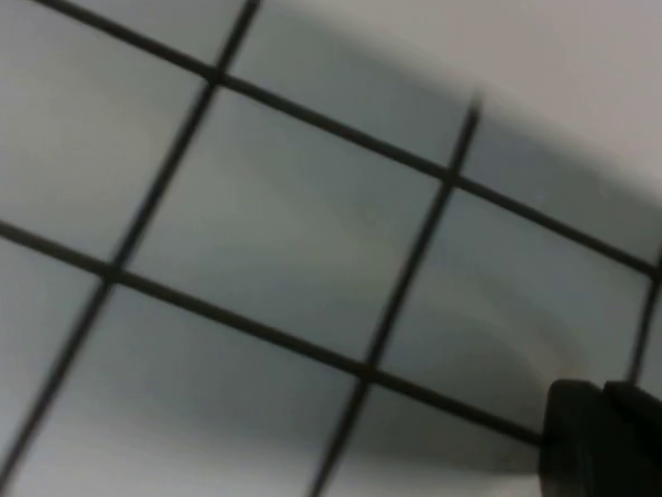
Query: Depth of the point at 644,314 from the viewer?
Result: Approx. 15.2 centimeters
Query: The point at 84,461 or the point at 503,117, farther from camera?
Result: The point at 503,117
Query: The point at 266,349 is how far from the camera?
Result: Approx. 13.9 centimeters
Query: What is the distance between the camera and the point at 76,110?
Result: Approx. 14.0 centimeters
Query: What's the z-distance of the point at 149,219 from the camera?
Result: Approx. 13.8 centimeters
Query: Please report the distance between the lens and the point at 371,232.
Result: Approx. 14.6 centimeters
